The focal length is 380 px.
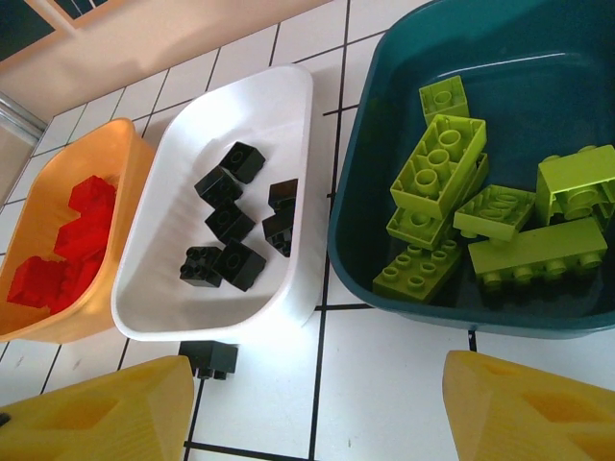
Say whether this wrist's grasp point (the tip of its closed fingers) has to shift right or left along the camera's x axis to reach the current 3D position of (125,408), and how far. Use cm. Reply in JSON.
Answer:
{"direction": "left", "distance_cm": 3.4}

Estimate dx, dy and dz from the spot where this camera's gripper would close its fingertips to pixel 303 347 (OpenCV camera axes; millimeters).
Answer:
(-5, 47, 180)

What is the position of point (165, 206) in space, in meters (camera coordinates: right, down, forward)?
(-0.132, -0.026, 0.352)

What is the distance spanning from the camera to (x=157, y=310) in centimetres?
31.4

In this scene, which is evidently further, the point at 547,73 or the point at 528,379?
the point at 547,73

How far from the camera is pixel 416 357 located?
0.236 m

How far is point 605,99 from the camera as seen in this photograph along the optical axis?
0.828 feet

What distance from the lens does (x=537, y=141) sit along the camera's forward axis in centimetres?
26.2

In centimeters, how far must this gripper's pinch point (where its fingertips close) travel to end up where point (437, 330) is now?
16.7

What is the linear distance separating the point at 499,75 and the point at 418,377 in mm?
243

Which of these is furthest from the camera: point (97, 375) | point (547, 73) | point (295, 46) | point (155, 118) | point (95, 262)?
point (155, 118)

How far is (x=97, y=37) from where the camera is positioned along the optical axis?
0.566 meters

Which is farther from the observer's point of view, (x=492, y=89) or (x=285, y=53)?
(x=285, y=53)

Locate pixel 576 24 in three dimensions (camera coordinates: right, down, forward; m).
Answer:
(0.187, -0.146, 0.262)

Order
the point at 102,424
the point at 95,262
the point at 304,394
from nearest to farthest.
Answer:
the point at 102,424 < the point at 304,394 < the point at 95,262

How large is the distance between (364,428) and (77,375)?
0.951ft

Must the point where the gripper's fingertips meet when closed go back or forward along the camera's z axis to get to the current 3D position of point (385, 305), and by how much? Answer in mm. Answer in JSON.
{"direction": "forward", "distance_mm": 98}

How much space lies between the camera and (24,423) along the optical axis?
6.2 centimetres

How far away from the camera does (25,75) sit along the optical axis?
0.647m

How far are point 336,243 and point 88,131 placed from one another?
0.573 metres

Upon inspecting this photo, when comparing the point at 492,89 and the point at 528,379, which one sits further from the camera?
the point at 492,89

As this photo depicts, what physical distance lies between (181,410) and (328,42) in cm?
43.8

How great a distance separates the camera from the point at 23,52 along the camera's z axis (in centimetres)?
60.6

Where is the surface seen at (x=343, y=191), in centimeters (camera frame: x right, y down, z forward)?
(2.3, -2.7, 23.7)

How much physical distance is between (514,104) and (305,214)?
18.3cm

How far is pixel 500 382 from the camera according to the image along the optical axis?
0.072 meters

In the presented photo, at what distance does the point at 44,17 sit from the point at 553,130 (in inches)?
26.31
